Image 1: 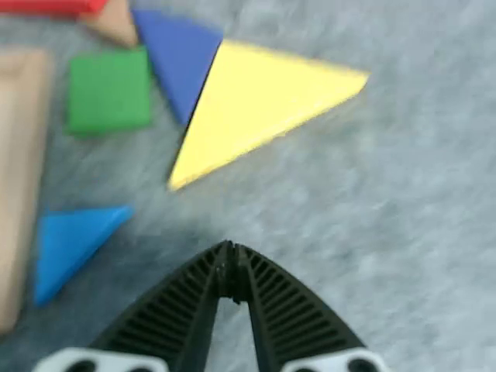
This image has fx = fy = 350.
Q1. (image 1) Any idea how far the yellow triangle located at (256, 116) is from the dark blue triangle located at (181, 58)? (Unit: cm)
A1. 4.5 centimetres

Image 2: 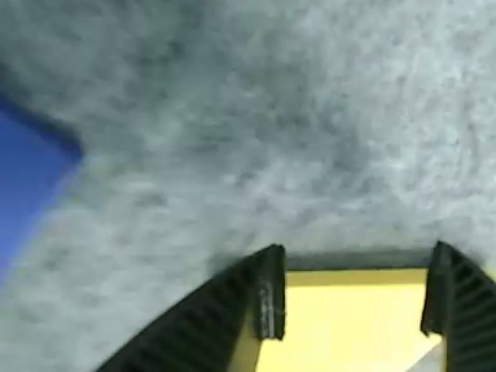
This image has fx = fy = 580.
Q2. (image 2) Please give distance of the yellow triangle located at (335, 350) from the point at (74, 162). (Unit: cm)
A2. 8.2 centimetres

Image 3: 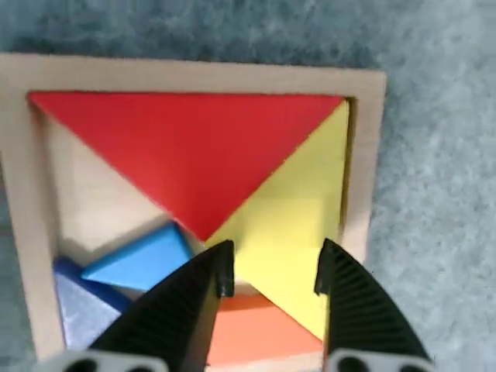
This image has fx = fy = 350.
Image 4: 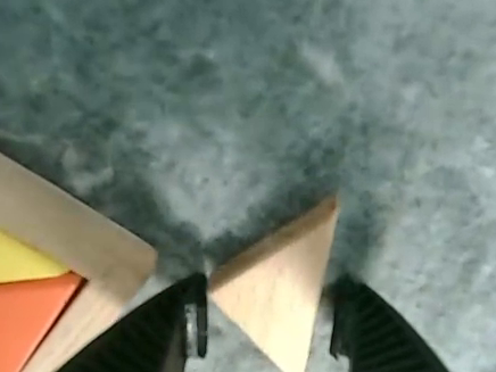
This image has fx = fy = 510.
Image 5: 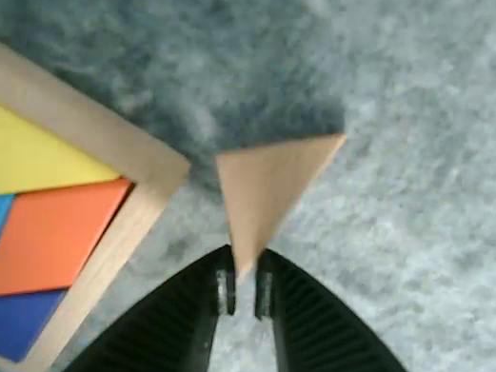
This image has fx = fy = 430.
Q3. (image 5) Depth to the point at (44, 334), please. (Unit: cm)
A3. 15.8 centimetres

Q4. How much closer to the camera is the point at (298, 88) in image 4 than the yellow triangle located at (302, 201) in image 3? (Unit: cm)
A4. 2.6 centimetres

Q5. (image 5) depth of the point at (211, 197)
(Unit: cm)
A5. 12.9 centimetres

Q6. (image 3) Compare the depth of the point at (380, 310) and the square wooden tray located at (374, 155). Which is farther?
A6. the square wooden tray located at (374, 155)

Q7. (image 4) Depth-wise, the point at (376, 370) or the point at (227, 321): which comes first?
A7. the point at (376, 370)

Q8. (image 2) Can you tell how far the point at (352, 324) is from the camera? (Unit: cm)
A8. 15.3 centimetres

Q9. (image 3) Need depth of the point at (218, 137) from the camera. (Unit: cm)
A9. 11.2 centimetres

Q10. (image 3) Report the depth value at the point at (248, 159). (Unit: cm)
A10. 11.6 centimetres

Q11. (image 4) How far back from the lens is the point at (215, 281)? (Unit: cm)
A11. 11.4 centimetres

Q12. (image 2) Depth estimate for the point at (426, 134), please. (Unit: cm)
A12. 13.9 centimetres

